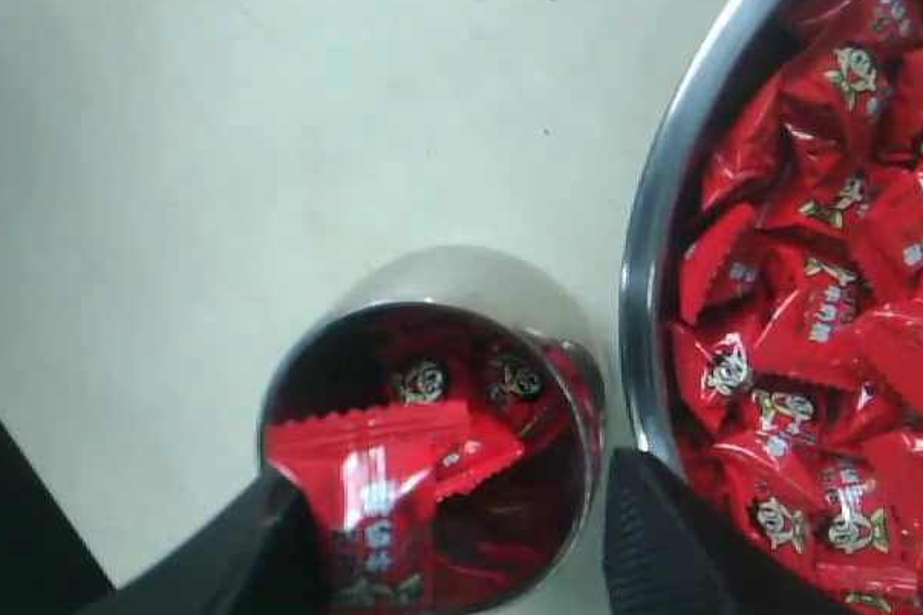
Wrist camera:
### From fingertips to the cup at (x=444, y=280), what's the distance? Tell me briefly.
5.7 cm.

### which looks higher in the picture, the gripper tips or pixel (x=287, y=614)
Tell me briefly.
In the picture, the gripper tips appear higher than pixel (x=287, y=614).

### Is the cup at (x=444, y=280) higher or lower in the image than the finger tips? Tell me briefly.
In the image, the cup at (x=444, y=280) appears higher than the finger tips.

